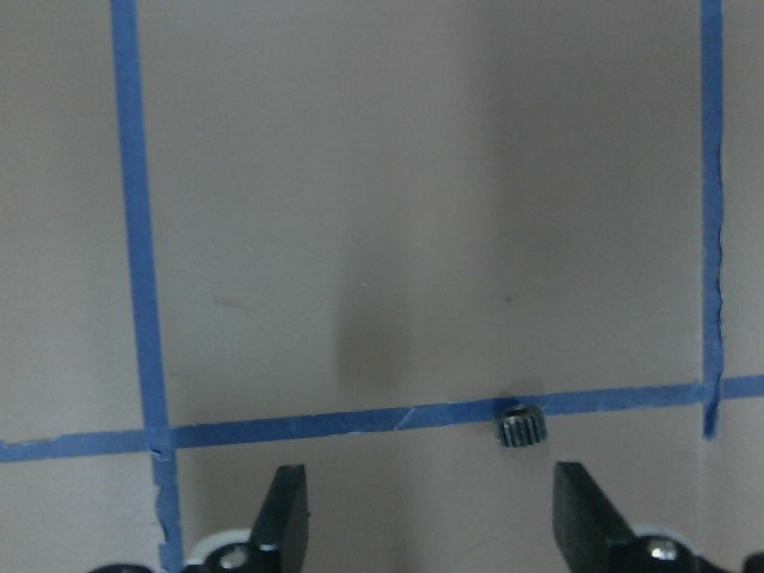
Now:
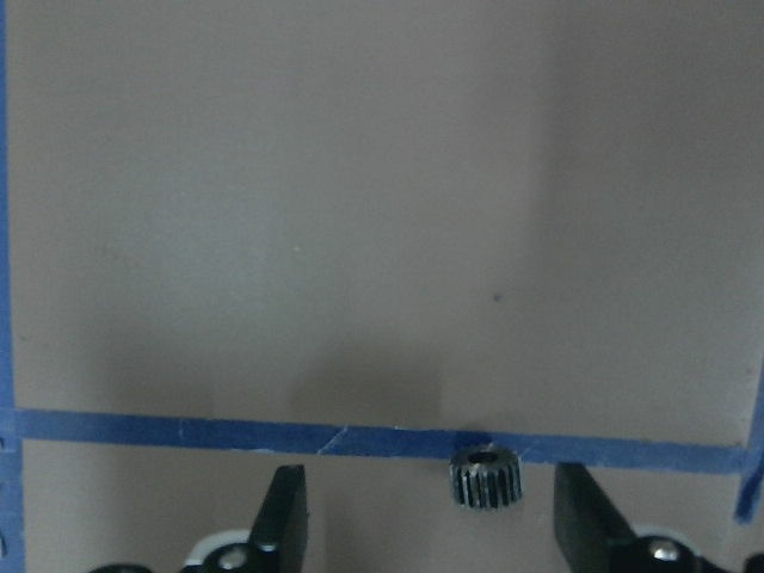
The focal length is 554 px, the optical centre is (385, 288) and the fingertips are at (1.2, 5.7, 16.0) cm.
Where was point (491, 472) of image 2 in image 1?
[525, 419]
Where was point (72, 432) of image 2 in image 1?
[213, 439]
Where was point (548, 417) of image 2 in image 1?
[557, 379]
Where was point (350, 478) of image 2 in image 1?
[420, 445]
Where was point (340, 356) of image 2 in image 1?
[402, 355]
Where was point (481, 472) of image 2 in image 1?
[518, 420]
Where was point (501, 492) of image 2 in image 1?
[534, 433]
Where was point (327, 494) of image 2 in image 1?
[403, 459]
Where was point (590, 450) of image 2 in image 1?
[591, 400]
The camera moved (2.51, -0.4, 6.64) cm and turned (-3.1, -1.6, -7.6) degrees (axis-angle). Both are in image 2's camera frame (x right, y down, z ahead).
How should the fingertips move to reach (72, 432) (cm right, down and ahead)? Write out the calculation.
Same point in image 1: (213, 439)
Lens distortion: small
Corrected for the turn = (213, 439) rotated by (3.1, 1.6, 7.6) degrees = (216, 384)
Disparity in x = 216 - 72 = 144 px
Pixels from centre = 216 - 385 = -169 px
Depth = (focal length · move right - pixels from centre · move ahead) / disparity = (554 · 2.51 - (-169) · 6.64) / 144 = (1390.54 - (-1122.16)) / 144 = 2512.7 / 144 = 17.4 cm
Right of the camera = (x - centre x) · depth / focal length = (72 - 385) · 17.4 / 554 = -9.8 cm
Down from the camera = (y - centre y) · depth / focal length = (432 - 288) · 17.4 / 554 = 4.5 cm
Offset = (right, down, depth) - fingertips = (-9.8, 4.5, 17.4) - (1.2, 5.7, 16.0) = (-11.0, -1.2, 1.4) cm
Would the fingertips close on that exact spot? no
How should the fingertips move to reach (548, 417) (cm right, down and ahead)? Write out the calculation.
Same point in image 1: (557, 379)
Lens distortion: small
Corrected for the turn = (557, 379) rotated by (3.1, 1.6, 7.6) degrees = (561, 372)
Disparity in y = 372 - 417 = -45 px
Pixels from centre = 372 - 288 = 84 px
Depth = (focal length · move down - pixels from centre · move ahead) / disparity = (554 · (-0.4) - 84 · 6.64) / (-45) = (-221.6 - 557.76) / (-45) = -779.36 / (-45) = 17.3 cm
Right of the camera = (x - centre x) · depth / focal length = (548 - 385) · 17.3 / 554 = 5.1 cm
Down from the camera = (y - centre y) · depth / focal length = (417 - 288) · 17.3 / 554 = 4.0 cm
Offset = (right, down, depth) - fingertips = (5.1, 4.0, 17.3) - (1.2, 5.7, 16.0) = (3.9, -1.7, 1.3) cm
Would the fingertips close on that exact spot? maybe
